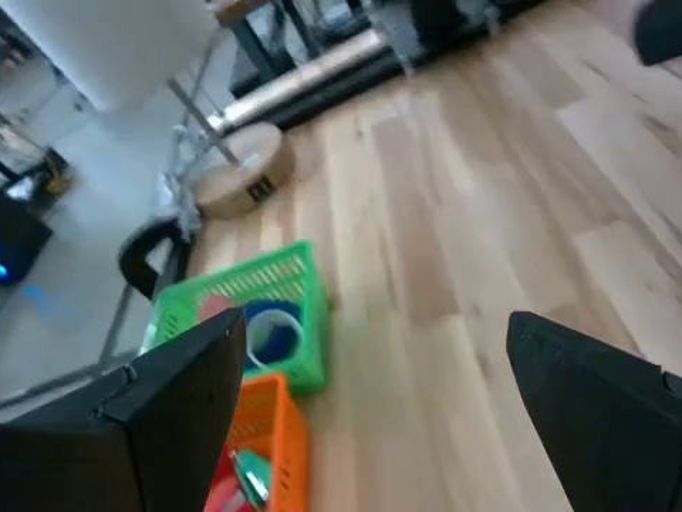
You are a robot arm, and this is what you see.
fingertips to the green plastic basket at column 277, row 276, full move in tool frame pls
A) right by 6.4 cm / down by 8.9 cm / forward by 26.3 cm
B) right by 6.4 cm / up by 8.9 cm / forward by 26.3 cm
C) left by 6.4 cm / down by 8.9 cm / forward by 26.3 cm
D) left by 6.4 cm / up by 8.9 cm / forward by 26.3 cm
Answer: C
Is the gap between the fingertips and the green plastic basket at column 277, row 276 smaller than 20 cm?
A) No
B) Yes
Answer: A
